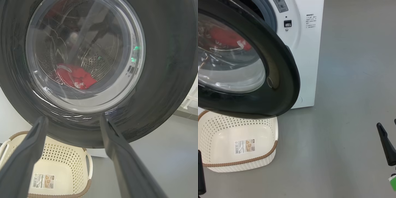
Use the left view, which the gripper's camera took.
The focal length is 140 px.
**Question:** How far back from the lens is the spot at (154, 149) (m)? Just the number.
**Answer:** 0.900

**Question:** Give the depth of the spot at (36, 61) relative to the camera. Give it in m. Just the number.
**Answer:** 0.367

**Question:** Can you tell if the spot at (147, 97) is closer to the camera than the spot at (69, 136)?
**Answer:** Yes.

